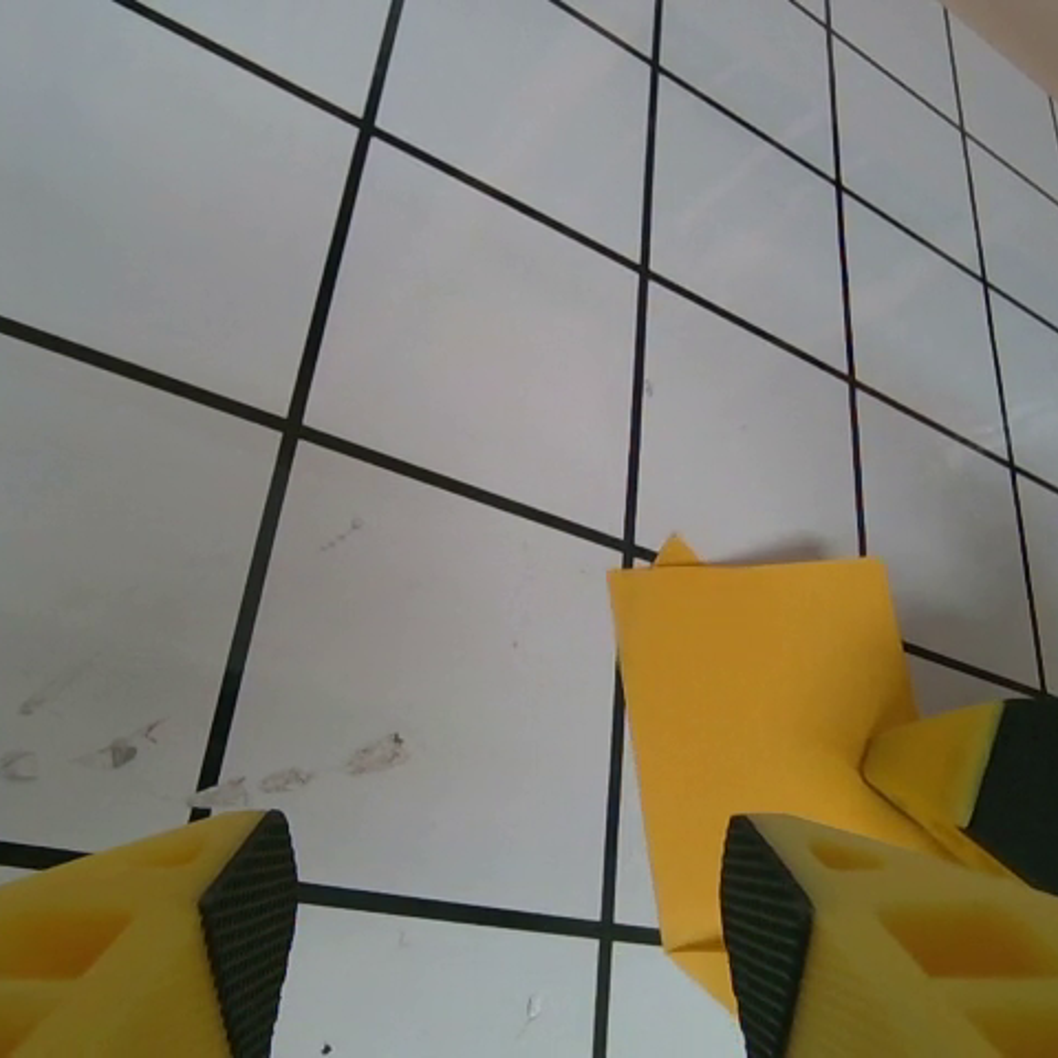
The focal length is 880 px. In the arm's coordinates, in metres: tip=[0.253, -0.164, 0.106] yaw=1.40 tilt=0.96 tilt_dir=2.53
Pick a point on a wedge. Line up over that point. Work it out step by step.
Wedge: at (754, 706)
Where the gripper would land: (245, 862)
Error right in the picture ~ 0.142 m
Error up in the picture ~ 0.044 m
Picture right, in the arm's axes = (cos(yaw), sin(yaw)) = (cos(1.40), sin(1.40)) = (0.170, 0.985)
Picture up, in the arm's axes = (-sin(yaw), cos(yaw)) = (-0.985, 0.170)
Move = error right * picture right + error up * picture up = 0.142 * (0.170, 0.985) + 0.044 * (-0.985, 0.170) = (-0.019, 0.147) m
New position = tip + move = (0.253, -0.164) + (-0.019, 0.147) = (0.234, -0.017) m
Distance to move = sqrt((-0.019)**2 + 0.147**2) = 0.148 m
Lined up already (within 0.02 m)? 0.148 >= 0.02, so no
